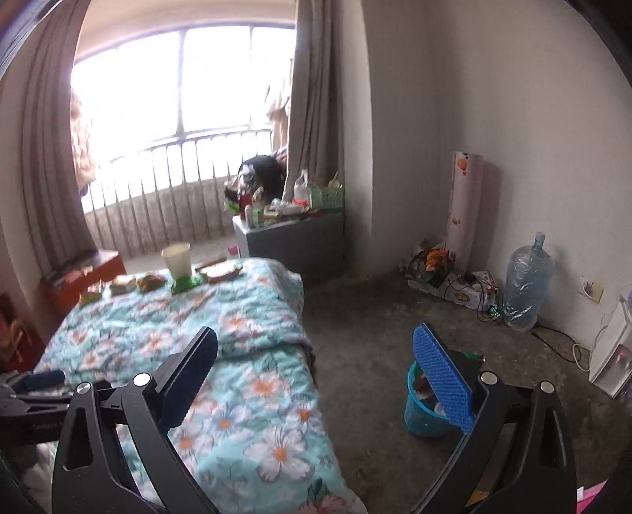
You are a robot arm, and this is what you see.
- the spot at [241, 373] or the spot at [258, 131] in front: spot at [241, 373]
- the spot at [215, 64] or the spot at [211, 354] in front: spot at [211, 354]
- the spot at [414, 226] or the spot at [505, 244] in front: spot at [505, 244]
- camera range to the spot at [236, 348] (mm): 351
